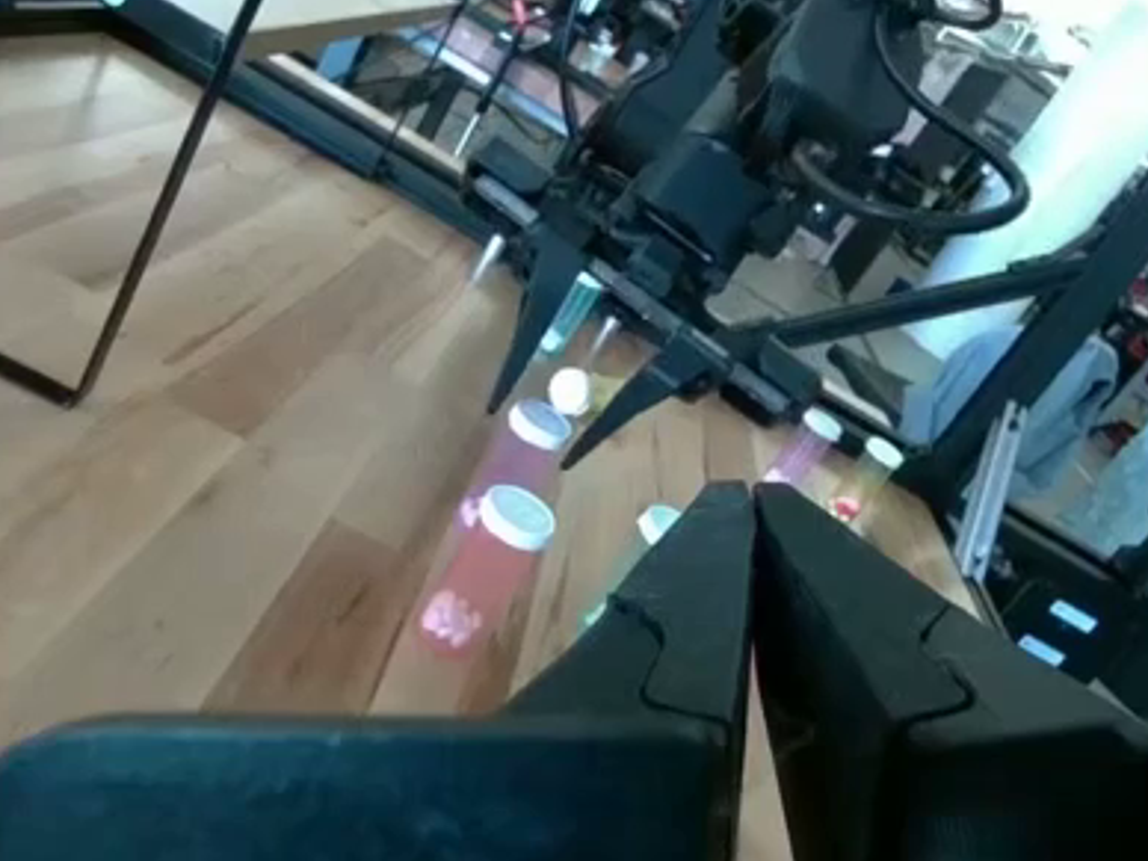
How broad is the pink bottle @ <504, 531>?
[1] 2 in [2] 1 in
2
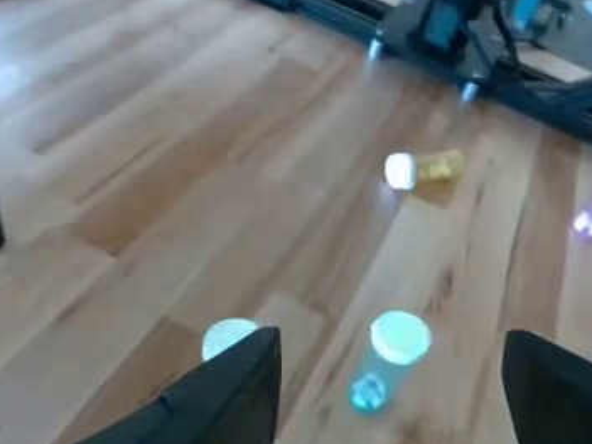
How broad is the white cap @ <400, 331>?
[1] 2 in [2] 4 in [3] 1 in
3
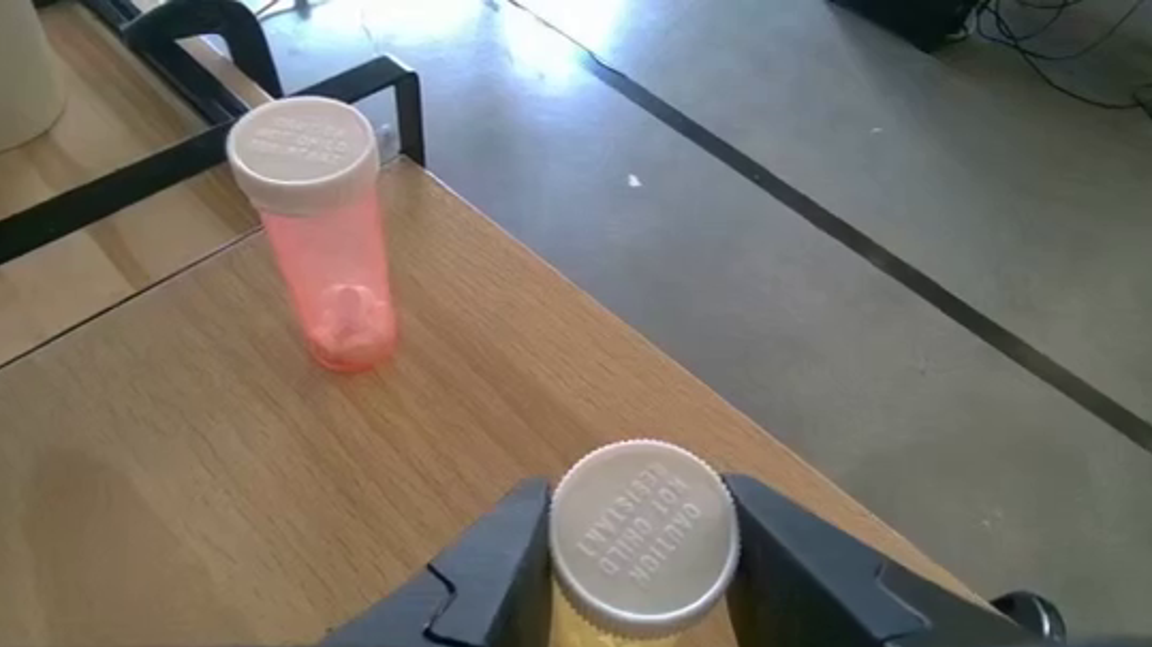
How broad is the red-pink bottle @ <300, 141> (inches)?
1 in
